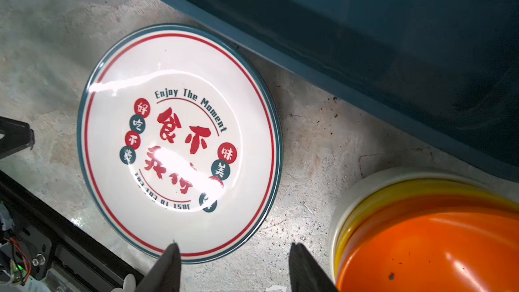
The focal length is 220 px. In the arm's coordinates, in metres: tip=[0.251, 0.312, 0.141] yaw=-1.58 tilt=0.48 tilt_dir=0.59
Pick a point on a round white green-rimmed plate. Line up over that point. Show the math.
Round white green-rimmed plate: at (180, 148)
Going straight down, the gripper lands at: (263, 183)
Offset right in the image ≈ -0.085 m
Offset up in the image ≈ 0.021 m
Image right, in the arm's axes = (cos(yaw), sin(yaw)) = (cos(-1.58), sin(-1.58)) = (-0.009, -1.000)
Image up, in the arm's axes = (-sin(yaw), cos(yaw)) = (1.000, -0.009)
Move = offset right · image right + offset up · image up = -0.085 · (-0.009, -1.000) + 0.021 · (1.000, -0.009) = (0.022, 0.085) m
Goal = tip + move = (0.251, 0.312) + (0.022, 0.085) = (0.273, 0.397) m
Distance to move = √(0.022² + 0.085²) = 0.088 m
Already lined up (within 0.02 m)? 0.088 ≥ 0.02, so no
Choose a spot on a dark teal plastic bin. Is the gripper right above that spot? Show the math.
Dark teal plastic bin: at (402, 19)
Going straight down, the gripper lands at: (263, 183)
Offset right in the image ≈ 0.104 m
Offset up in the image ≈ 0.124 m
Image right, in the arm's axes = (cos(yaw), sin(yaw)) = (cos(-1.58), sin(-1.58)) = (-0.009, -1.000)
Image up, in the arm's axes = (-sin(yaw), cos(yaw)) = (1.000, -0.009)
Move = offset right · image right + offset up · image up = 0.104 · (-0.009, -1.000) + 0.124 · (1.000, -0.009) = (0.123, -0.105) m
Goal = tip + move = (0.251, 0.312) + (0.123, -0.105) = (0.374, 0.207) m
Distance to move = √(0.123² + (-0.105)²) = 0.162 m
Lined up (within 0.02 m)? 0.162 ≥ 0.02, so no
